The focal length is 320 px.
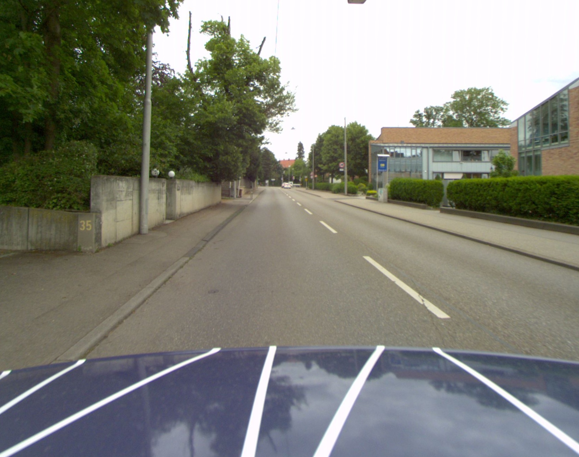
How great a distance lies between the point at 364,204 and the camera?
900 inches

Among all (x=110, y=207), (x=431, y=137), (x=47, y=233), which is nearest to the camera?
(x=47, y=233)

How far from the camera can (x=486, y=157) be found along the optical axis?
139 ft

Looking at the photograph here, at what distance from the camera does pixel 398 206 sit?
2086cm

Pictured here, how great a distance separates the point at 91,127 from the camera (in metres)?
8.41

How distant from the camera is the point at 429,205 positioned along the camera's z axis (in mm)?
18830

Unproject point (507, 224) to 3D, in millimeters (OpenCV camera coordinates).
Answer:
(7821, -219, 12000)

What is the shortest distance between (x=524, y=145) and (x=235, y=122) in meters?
22.7

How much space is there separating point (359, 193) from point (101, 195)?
31.6 meters

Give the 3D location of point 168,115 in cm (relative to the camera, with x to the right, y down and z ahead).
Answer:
(-617, -572, 1529)

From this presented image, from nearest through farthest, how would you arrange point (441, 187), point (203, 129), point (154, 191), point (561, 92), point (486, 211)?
point (154, 191), point (486, 211), point (203, 129), point (441, 187), point (561, 92)

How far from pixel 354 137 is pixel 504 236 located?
136 ft

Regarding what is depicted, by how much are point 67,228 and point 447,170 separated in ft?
141

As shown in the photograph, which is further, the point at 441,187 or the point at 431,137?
the point at 431,137

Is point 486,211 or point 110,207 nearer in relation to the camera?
point 110,207

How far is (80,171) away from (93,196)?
61 centimetres

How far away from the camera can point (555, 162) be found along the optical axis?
2214 cm

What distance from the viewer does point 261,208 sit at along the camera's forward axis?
821 inches

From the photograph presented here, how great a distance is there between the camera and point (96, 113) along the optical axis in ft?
28.6

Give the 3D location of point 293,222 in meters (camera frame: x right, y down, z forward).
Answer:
(0.12, -0.29, 13.13)

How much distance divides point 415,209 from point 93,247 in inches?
658

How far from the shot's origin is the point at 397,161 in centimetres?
4110

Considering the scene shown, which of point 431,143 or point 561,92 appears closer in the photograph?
point 561,92
